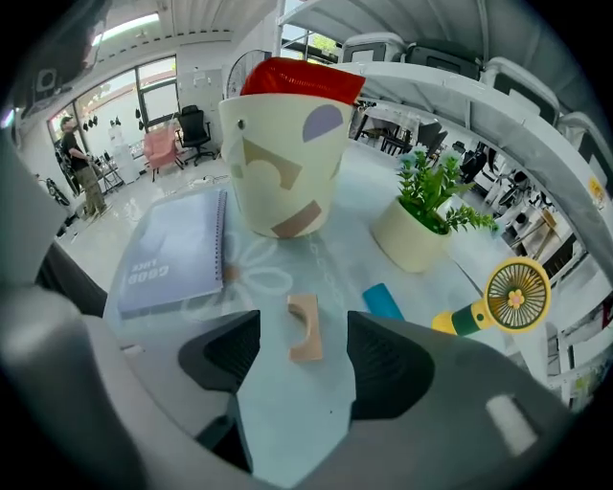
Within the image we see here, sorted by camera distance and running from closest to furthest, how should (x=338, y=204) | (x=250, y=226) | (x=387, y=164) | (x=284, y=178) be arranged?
(x=284, y=178), (x=250, y=226), (x=338, y=204), (x=387, y=164)

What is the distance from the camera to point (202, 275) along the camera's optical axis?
16.5cm

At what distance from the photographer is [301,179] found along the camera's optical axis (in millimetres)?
161

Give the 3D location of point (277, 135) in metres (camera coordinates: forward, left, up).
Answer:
(0.120, 0.026, 0.103)

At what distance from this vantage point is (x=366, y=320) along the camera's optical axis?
0.073 metres

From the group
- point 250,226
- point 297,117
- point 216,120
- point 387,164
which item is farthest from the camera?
point 216,120

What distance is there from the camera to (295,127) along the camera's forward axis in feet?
0.384

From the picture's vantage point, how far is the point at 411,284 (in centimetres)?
18.7

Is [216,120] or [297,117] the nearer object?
[297,117]

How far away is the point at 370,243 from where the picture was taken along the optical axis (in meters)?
0.238

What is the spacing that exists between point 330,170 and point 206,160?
325.3 centimetres

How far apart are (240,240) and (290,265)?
3.58 inches

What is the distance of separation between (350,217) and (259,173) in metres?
0.196

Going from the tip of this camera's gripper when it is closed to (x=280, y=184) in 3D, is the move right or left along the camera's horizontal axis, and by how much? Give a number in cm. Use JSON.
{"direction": "left", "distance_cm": 2.1}

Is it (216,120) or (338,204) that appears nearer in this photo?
(338,204)

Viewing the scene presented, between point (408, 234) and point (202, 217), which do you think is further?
point (202, 217)

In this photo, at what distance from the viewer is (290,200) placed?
17.9cm

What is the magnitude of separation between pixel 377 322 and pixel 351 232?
20.0 cm

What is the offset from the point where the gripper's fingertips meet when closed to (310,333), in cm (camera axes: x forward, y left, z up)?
(1.1, -1.3, -3.0)

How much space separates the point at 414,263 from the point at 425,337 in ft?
0.612

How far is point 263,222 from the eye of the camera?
20.8cm

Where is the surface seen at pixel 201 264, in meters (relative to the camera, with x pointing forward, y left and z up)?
(0.174, 0.142, -0.032)

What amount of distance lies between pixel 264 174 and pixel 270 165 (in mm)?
14

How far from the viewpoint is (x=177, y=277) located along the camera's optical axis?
159mm

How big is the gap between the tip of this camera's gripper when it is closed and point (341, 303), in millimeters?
83

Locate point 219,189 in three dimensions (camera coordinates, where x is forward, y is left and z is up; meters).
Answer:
(0.304, 0.200, 0.123)

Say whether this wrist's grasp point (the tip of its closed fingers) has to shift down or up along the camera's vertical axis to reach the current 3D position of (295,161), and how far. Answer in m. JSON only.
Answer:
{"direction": "up", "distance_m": 0.139}
